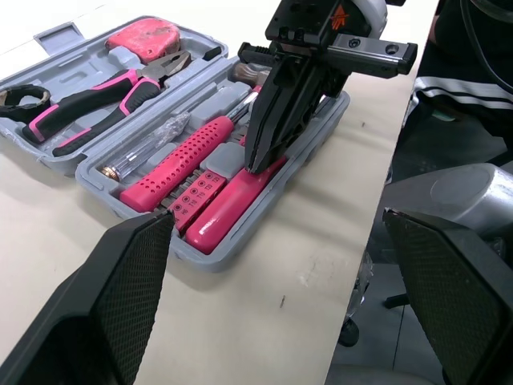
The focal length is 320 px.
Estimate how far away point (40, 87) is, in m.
0.25
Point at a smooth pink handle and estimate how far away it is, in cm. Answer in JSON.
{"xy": [207, 232], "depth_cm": 17.5}
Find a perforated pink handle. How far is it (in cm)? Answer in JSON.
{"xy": [143, 196], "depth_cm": 19.0}
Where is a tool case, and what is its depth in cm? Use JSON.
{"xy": [203, 90], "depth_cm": 25.6}
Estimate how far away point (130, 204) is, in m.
0.19
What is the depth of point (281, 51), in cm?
18.1
